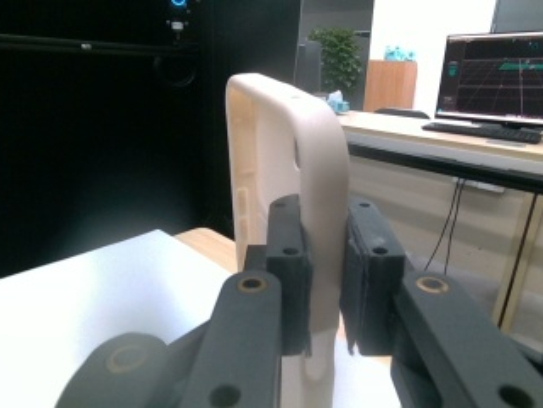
[request] Which is nearer to the camera, would you say: the spot at pixel [211, 46] or the spot at pixel [146, 255]?
[reply] the spot at pixel [146, 255]
[request] the camera and the spot at pixel [469, 34] more than 3 metres apart? Reply YES or NO.
[reply] NO
[request] Can you tell me whether the spot at pixel [481, 189] or the spot at pixel [436, 167] is closer to the camera?
[reply] the spot at pixel [436, 167]
